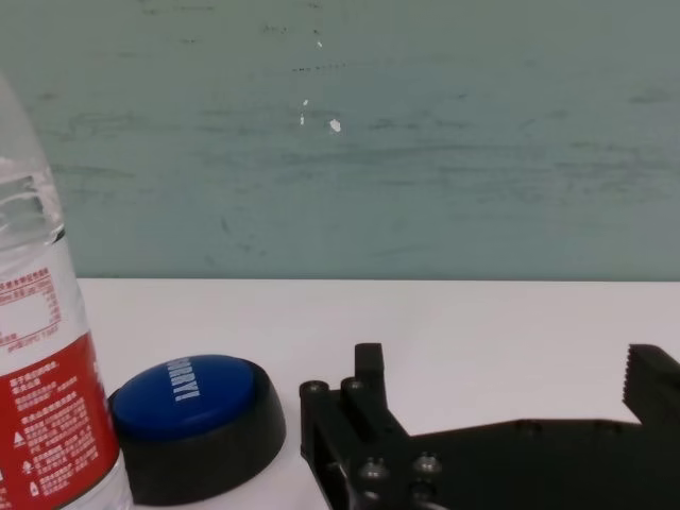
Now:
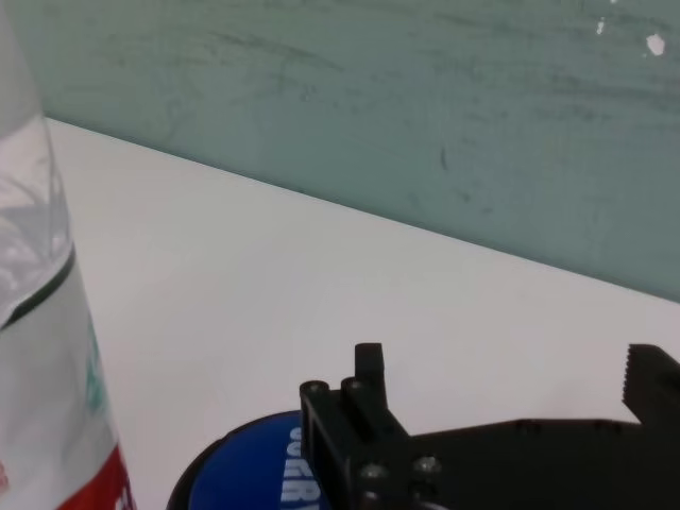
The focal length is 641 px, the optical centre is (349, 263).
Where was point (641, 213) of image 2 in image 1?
[357, 229]
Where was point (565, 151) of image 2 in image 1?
[303, 200]
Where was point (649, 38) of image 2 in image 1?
[331, 122]
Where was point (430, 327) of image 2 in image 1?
[242, 328]
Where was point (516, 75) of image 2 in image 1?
[260, 158]
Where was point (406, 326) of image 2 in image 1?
[225, 331]
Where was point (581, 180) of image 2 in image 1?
[318, 217]
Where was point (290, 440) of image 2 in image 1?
[171, 365]
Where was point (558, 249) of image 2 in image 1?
[316, 267]
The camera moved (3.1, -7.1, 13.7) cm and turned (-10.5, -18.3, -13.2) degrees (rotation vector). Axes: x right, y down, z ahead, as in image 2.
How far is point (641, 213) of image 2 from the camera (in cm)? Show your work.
Same point in image 1: (357, 229)
Lens distortion: small
Corrected for the turn = (357, 229) rotated by (10.5, 18.3, 13.2) degrees = (595, 131)
Parallax in y = 131 - 213 = -82 px
Pixels from centre = 131 - 263 = -132 px
Depth = (focal length * move down - pixels from centre * move ahead) / parallax = (641 * (-7.1) - (-132) * 13.7) / (-82) = (-4551.1 - (-1808.4)) / (-82) = -2742.7 / (-82) = 33.4 cm
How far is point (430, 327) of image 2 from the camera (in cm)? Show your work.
Same point in image 1: (242, 328)
Lens distortion: small
Corrected for the turn = (242, 328) rotated by (10.5, 18.3, 13.2) degrees = (449, 208)
Parallax in y = 208 - 327 = -119 px
Pixels from centre = 208 - 263 = -55 px
Depth = (focal length * move down - pixels from centre * move ahead) / parallax = (641 * (-7.1) - (-55) * 13.7) / (-119) = (-4551.1 - (-753.5)) / (-119) = -3797.6 / (-119) = 31.9 cm
